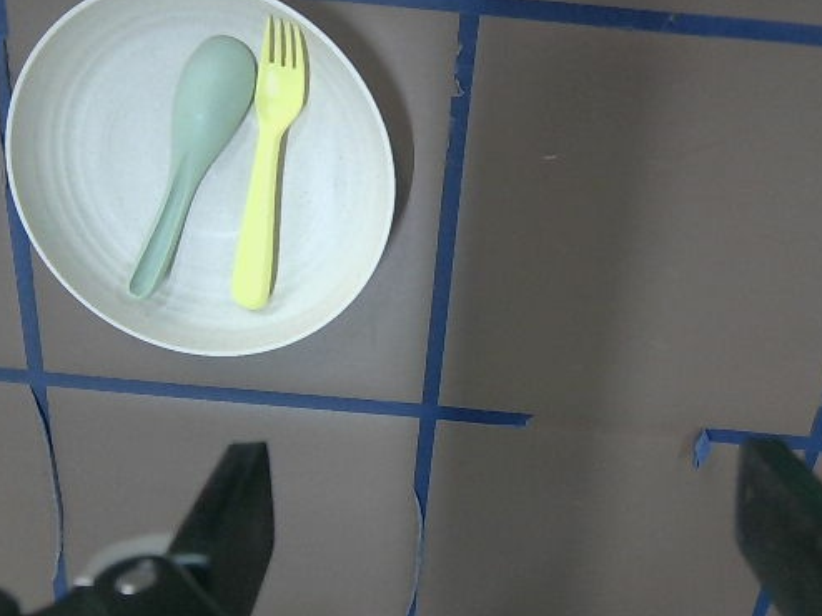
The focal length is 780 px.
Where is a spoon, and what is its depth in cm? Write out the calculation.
Position in the image: (217, 87)
Opposite edges: (140, 296), (234, 38)
Span in pixels = √((234 - 140)² + (296 - 38)²) = 275 px
Real span ≈ 14.9 cm
Distance = focal length · real span / span in pixels = 780 · 14.9 / 275 = 42.3 cm
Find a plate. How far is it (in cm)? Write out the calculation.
Position in the image: (97, 80)
Opposite edges: (56, 22), (342, 308)
Span in pixels = √((342 - 56)² + (308 - 22)²) = 404 px
Real span ≈ 19.9 cm
Distance = focal length · real span / span in pixels = 780 · 19.9 / 404 = 38.4 cm
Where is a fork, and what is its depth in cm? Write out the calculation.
Position in the image: (283, 55)
Opposite edges: (249, 308), (290, 21)
Span in pixels = √((290 - 249)² + (308 - 21)²) = 290 px
Real span ≈ 15.6 cm
Distance = focal length · real span / span in pixels = 780 · 15.6 / 290 = 42.0 cm
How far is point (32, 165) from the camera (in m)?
0.400
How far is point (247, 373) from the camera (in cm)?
46.7
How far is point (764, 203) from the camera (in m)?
0.422
